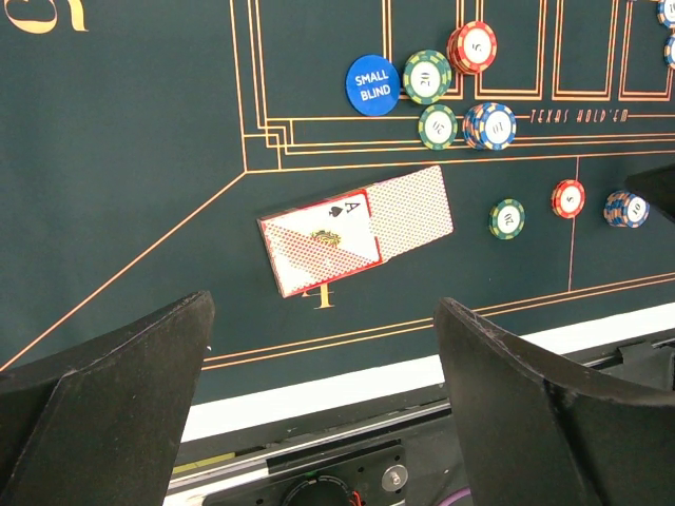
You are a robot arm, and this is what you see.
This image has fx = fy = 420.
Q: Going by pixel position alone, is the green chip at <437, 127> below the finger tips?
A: No.
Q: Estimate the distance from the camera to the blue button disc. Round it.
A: Approximately 34 centimeters.
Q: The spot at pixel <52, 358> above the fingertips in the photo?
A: No.
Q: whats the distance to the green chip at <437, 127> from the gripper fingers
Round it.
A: 27 centimeters in a straight line.
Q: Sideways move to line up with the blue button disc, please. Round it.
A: Something like 3 centimeters to the right.
